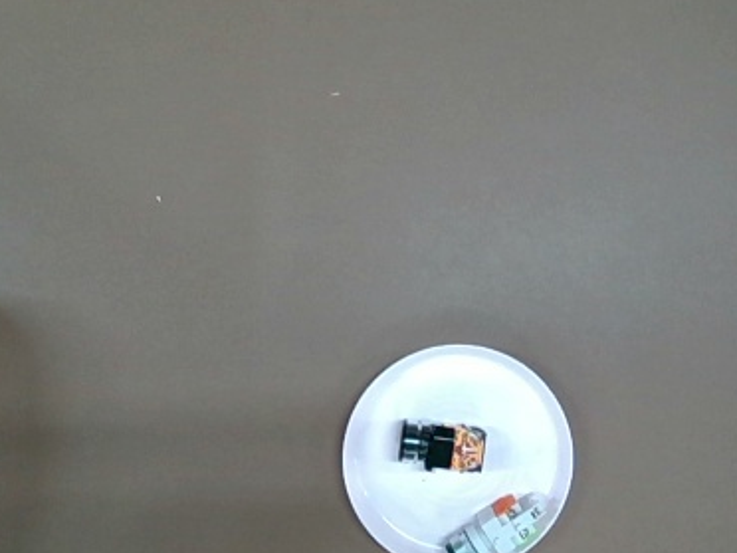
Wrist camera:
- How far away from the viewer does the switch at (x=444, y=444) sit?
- 0.60m
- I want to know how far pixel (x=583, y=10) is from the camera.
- 0.63m
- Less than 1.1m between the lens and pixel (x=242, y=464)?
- yes
